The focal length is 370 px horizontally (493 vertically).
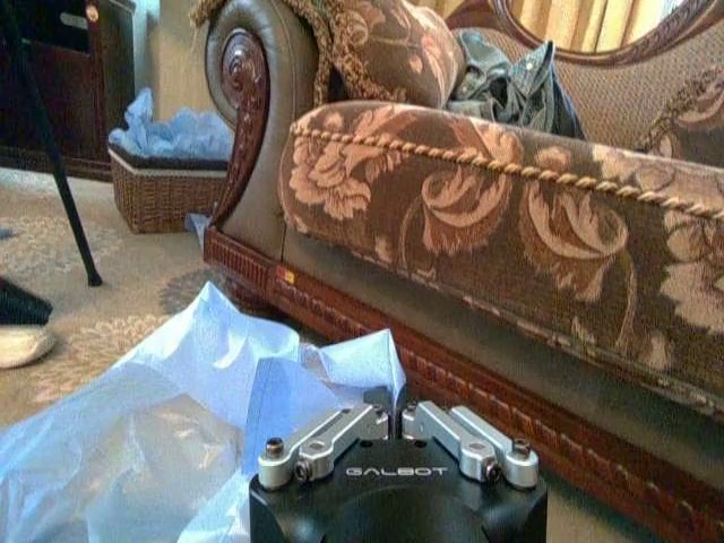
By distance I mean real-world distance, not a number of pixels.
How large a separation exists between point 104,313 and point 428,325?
2.510 ft

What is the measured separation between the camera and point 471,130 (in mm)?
588

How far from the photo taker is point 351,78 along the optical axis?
763 mm

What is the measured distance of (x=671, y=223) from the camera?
44.4cm

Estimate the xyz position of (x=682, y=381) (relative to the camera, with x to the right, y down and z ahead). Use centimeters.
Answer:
(38.0, 9.2, 43.7)

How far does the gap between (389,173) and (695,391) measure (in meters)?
0.463

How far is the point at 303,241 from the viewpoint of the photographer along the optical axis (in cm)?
82.6

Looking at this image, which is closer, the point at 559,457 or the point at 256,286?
the point at 559,457

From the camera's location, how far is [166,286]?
1.047 meters

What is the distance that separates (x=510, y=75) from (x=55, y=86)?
193.5 centimetres

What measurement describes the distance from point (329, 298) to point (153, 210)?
0.867m

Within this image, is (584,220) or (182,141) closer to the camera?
(584,220)

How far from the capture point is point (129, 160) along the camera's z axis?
1.259 metres

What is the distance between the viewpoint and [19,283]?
2.976 feet

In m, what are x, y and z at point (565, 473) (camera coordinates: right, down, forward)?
(0.325, 0.237, 0.594)

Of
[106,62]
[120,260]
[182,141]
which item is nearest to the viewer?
[120,260]

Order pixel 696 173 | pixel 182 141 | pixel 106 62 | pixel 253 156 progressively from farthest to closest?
pixel 106 62 → pixel 182 141 → pixel 253 156 → pixel 696 173

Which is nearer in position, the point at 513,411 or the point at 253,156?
the point at 513,411

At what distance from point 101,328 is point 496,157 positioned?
2.863ft

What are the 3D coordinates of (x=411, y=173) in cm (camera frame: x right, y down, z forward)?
(7.5, -13.0, 60.7)

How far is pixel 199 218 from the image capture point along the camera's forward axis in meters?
1.376

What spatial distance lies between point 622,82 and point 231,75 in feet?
3.971

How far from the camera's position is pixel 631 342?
458 mm
